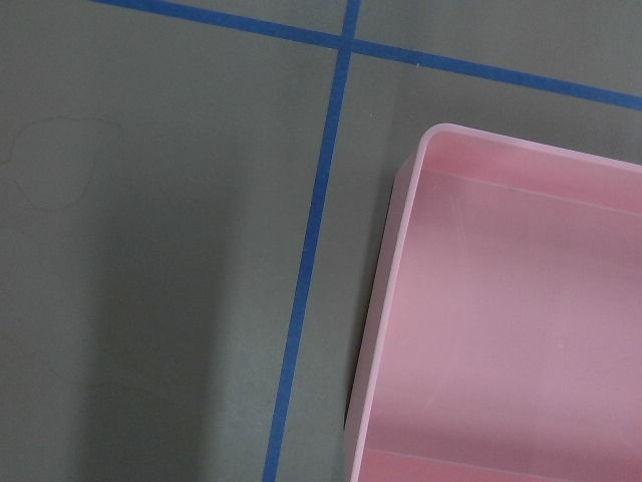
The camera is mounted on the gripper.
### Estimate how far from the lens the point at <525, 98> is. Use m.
0.361 metres

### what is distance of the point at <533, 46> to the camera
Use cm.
36.0 centimetres

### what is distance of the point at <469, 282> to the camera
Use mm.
362 millimetres

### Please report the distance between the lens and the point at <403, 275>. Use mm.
360 millimetres

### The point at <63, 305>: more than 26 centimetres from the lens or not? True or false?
True

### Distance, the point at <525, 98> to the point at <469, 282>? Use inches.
5.9 inches

